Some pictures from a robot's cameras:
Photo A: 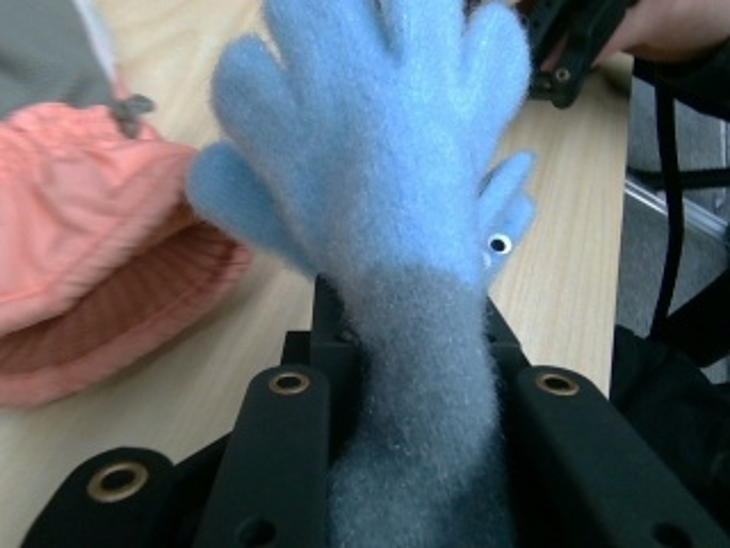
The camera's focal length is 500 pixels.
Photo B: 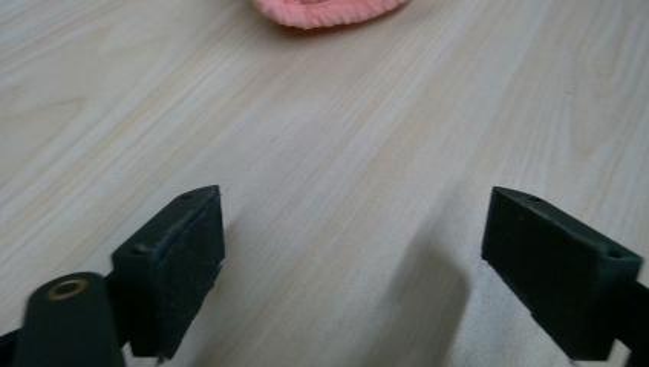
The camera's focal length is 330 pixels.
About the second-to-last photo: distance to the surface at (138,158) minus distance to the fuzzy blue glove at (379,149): 2.0 inches
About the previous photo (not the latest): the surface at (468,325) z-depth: 3.2 inches
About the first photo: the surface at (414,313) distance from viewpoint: 3.1 inches
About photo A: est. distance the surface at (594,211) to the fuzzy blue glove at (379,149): 8.5 inches
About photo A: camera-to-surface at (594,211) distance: 10.5 inches
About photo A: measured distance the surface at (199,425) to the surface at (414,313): 4.3 inches
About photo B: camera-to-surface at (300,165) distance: 4.7 inches
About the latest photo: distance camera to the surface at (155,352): 2.5 inches
